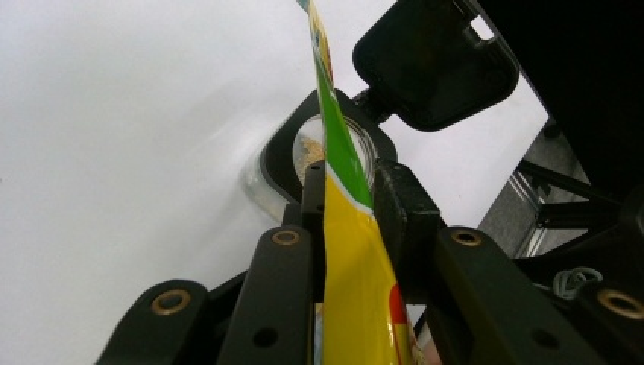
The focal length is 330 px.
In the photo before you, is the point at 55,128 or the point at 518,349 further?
the point at 55,128

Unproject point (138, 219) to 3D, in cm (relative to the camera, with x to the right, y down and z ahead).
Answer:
(-12.5, 2.5, 22.4)

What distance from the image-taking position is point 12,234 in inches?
7.71

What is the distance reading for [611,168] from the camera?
1.189 m

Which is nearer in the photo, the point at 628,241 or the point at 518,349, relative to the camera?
the point at 518,349

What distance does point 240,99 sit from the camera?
26.4 centimetres

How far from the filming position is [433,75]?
17.7 cm

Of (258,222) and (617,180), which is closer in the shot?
(258,222)

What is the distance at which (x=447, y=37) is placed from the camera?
0.159 meters

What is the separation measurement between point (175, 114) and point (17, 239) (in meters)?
0.121

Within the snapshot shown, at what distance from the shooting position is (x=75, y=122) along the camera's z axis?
0.216 m

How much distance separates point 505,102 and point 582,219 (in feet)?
3.794

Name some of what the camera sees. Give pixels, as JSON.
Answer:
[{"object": "glossy yellow-and-green plastic snack pouch", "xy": [357, 280]}]

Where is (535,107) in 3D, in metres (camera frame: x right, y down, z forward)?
(0.266, -0.094, 0.408)

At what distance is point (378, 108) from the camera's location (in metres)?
0.213

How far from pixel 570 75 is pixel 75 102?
1343mm

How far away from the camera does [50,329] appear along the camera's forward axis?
0.198 m

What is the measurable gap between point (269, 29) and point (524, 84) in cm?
32.2
